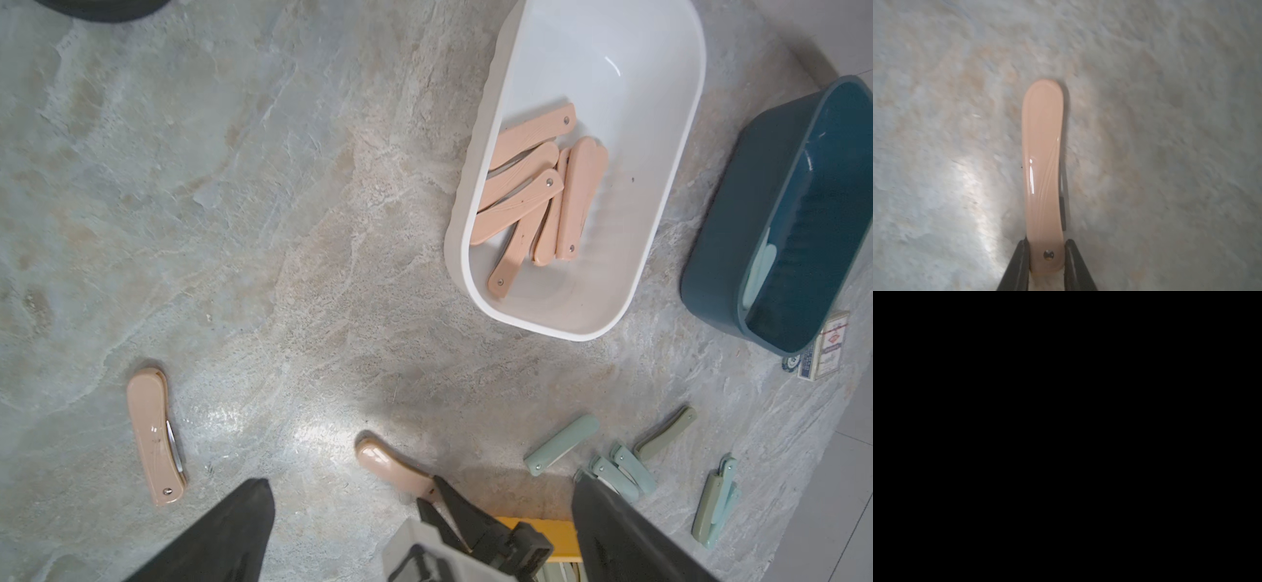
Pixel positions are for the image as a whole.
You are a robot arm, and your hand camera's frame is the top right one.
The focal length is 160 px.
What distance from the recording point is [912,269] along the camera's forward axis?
8.7 centimetres

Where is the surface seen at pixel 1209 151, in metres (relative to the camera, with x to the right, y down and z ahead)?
(0.088, 0.004, 0.117)

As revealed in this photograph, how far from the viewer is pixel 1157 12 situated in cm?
11.1

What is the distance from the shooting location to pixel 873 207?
0.273 feet

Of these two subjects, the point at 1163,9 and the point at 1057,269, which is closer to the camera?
the point at 1057,269

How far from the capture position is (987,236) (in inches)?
3.71

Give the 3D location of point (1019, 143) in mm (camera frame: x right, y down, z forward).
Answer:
(-30, -1, 98)

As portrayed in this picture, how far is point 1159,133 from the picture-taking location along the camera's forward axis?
0.367 ft

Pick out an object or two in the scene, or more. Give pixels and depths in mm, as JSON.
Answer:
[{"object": "peach-pink fruit knife", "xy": [1043, 163], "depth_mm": 89}]

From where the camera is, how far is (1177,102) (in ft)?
0.373

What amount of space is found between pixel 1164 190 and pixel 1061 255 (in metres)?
0.075

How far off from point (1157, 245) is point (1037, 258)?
78 millimetres

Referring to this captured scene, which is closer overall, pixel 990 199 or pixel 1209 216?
pixel 990 199

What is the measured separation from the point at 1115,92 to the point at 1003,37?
0.246ft

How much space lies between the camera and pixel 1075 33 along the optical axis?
10.4cm

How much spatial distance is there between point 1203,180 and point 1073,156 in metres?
0.084

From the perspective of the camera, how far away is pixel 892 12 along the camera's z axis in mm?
87
